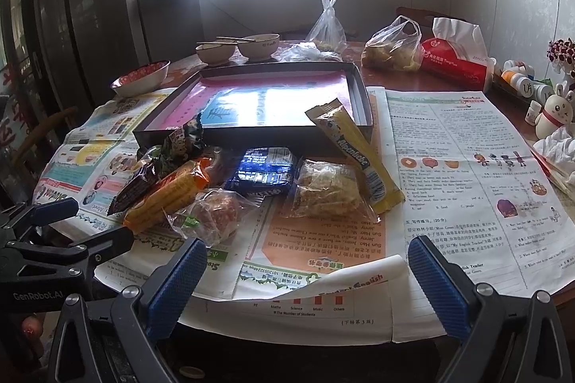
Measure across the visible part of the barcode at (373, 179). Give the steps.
True size ~ 3.0 cm
Edge pixels: (370, 167), (379, 200)
Apparent size = sqrt((379 - 370)**2 + (200 - 167)**2) = 34 px
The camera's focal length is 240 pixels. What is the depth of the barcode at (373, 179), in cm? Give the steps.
Depth = focal length * true size / apparent size = 240 * 3.0 / 34 = 21.2 cm
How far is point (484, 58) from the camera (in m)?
0.384
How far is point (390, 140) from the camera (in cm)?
28.5
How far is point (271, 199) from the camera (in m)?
0.223
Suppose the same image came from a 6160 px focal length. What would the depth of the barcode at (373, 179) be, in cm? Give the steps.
Depth = focal length * true size / apparent size = 6160 * 3.0 / 34 = 543.5 cm
